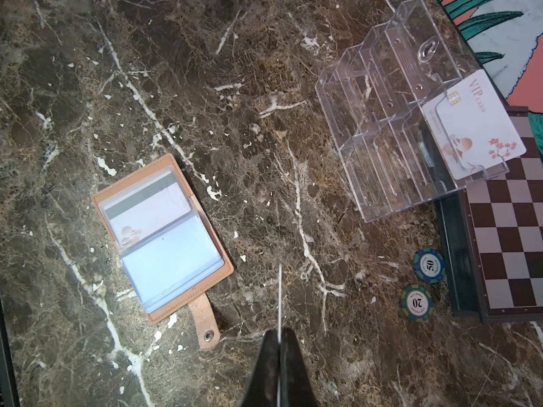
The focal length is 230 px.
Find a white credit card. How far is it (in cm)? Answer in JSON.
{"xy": [474, 133], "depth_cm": 22.6}
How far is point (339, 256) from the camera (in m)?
0.284
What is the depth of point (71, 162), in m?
0.284
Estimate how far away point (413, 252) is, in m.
0.292
